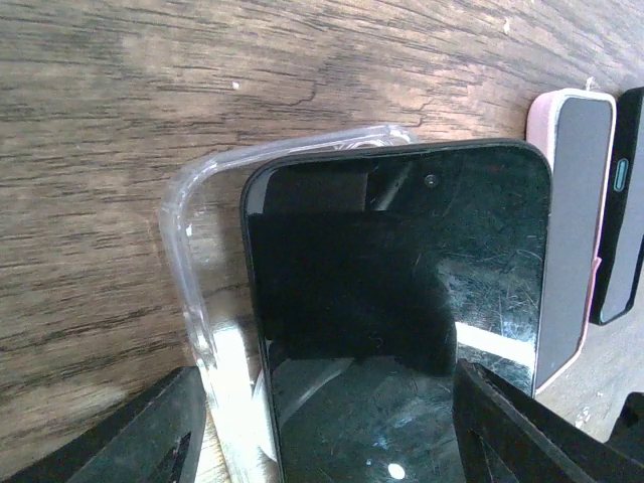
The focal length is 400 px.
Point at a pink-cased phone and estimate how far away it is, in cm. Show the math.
Location: (574, 231)
Opposite edges: (547, 387), (574, 89)
Size in pixels = sqrt((574 - 547)^2 + (387 - 89)^2) = 299 px
Real size: about 15.5 cm
Distance from the camera = focal length * real size / size in pixels = 400 * 15.5 / 299 = 20.7 cm
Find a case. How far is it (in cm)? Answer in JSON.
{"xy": [201, 262], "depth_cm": 9.4}
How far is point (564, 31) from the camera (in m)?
0.18
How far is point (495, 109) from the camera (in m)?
0.16
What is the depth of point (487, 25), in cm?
14.6
